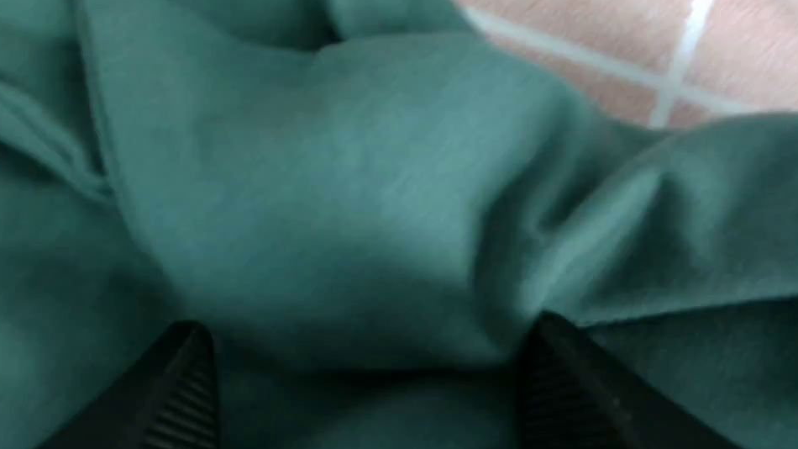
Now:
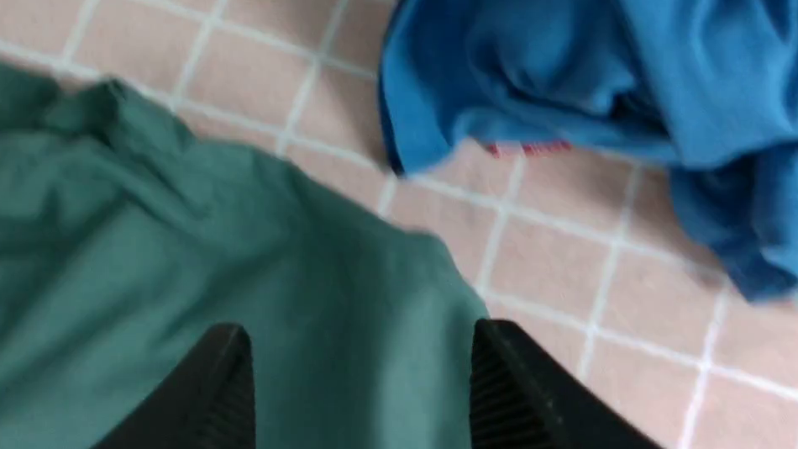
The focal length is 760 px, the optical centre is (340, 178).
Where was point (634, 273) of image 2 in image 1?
out of view
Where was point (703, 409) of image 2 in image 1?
out of view
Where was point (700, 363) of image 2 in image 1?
out of view
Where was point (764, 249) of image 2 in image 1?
out of view
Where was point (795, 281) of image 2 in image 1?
out of view
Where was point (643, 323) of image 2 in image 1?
out of view
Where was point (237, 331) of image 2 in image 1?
on the gripper
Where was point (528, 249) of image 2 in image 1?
out of view
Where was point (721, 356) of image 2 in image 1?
out of view
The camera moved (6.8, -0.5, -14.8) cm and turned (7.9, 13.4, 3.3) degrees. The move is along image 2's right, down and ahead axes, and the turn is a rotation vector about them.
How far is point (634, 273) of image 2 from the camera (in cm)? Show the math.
Match in image 1: out of view, so can't triangulate
Depth by eye ≈ 30.4 cm
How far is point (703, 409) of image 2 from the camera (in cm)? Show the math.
Match in image 1: out of view, so can't triangulate
Depth by eye ≈ 29.4 cm
